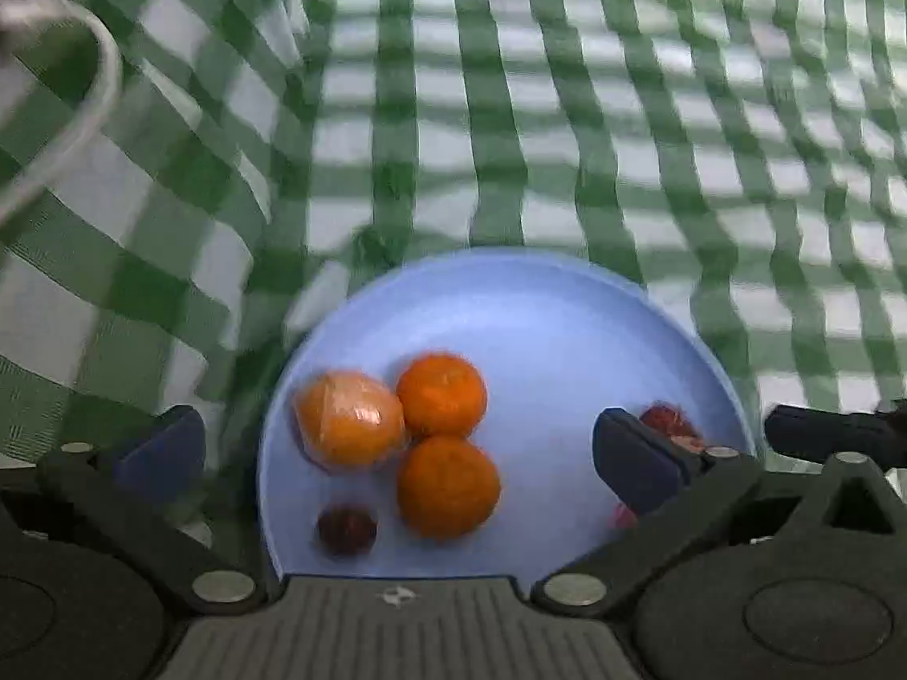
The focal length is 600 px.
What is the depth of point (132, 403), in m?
0.162
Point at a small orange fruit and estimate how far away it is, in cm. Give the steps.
Position in the image: (441, 389)
Edges: (398, 396), (486, 394)
Span in the image = sqrt((486 - 398)^2 + (396 - 394)^2) = 88 px
Real span: about 3.5 cm
Distance from the camera = focal length * real span / span in the image = 600 * 3.5 / 88 = 23.9 cm
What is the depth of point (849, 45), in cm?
43.8
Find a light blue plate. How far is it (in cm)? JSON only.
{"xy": [565, 339], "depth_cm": 26.3}
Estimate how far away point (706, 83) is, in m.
0.397
